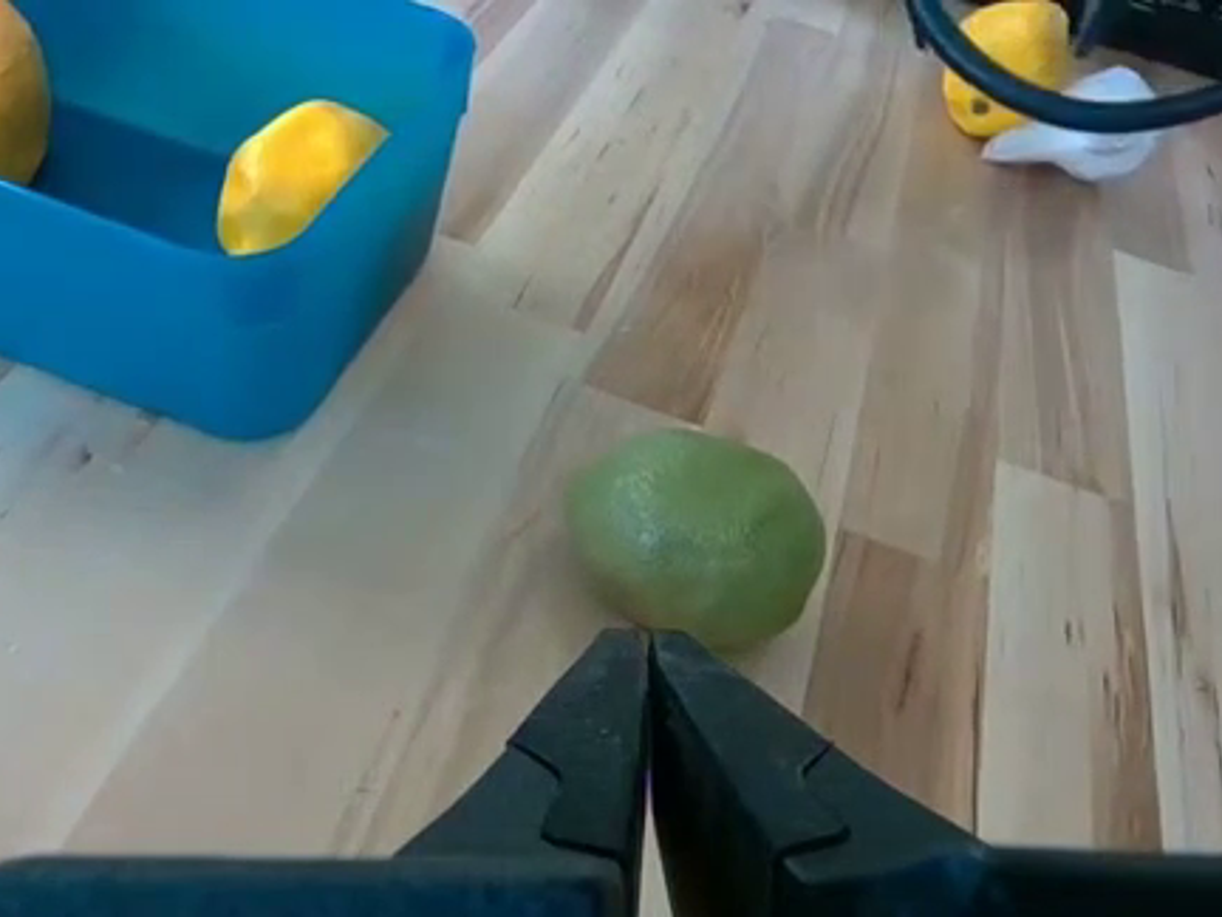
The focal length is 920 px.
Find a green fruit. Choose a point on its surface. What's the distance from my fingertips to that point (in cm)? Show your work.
Where the fingertips would meet: at (653, 677), depth: about 11.0 cm
Green fruit: at (697, 533), depth: about 19.6 cm
Ahead = object depth - fingertip depth = 19.6 - 11.0 = 8.6 cm
Right of the fingertips: about 1.7 cm
Down from the fingertips: about -1.6 cm
Total distance = sqrt(ahead^2 + right^2 + down^2) = sqrt(8.6^2 + 1.7^2 + (-1.6)^2) = 8.9 cm
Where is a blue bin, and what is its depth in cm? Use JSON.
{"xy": [69, 270], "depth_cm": 19.9}
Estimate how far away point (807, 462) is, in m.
0.268
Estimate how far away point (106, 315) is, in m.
0.209
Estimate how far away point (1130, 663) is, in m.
0.242
